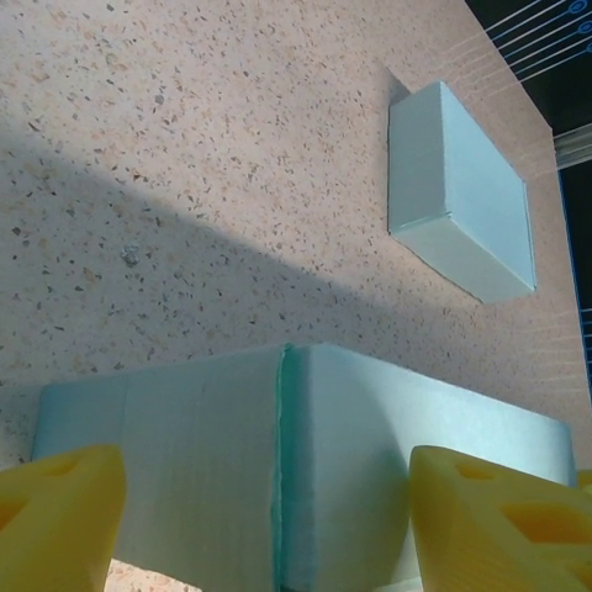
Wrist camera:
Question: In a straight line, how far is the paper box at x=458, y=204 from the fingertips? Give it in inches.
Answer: 10.1

